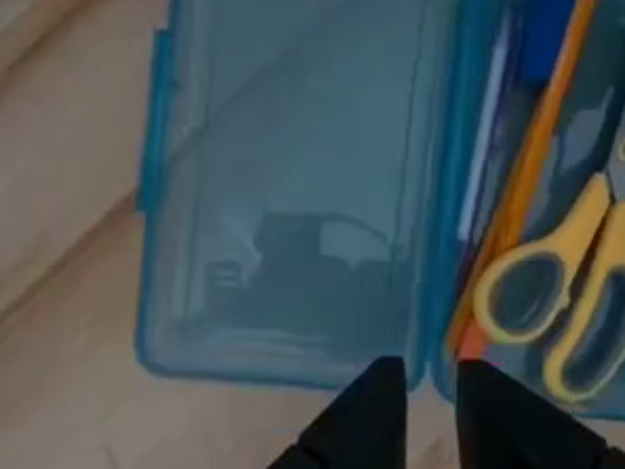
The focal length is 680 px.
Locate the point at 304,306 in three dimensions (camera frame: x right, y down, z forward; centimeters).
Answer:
(-0.3, 3.4, 32.0)

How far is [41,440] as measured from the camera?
32.5cm

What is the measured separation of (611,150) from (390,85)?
0.360 feet

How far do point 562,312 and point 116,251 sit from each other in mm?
211

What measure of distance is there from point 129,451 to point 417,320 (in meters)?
0.149

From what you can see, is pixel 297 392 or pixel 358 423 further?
pixel 297 392

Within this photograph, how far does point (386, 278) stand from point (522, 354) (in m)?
0.075

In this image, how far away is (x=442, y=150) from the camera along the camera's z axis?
1.045 feet

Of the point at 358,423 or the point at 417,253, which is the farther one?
the point at 417,253

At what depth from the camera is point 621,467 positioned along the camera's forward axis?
0.066 m

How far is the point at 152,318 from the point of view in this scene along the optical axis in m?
0.323

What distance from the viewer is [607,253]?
0.305 m

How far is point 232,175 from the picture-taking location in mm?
322

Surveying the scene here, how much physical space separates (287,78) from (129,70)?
0.236 ft

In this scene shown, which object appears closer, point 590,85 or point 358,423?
point 358,423

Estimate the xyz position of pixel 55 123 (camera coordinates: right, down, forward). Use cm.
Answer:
(-11.6, -5.0, 32.6)

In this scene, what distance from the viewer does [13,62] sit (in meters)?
0.327

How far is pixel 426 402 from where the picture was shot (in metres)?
0.317

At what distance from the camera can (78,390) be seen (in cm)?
32.4

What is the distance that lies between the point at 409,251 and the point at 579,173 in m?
0.090

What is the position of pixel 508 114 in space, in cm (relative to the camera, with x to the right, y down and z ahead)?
(9.3, -5.6, 31.8)
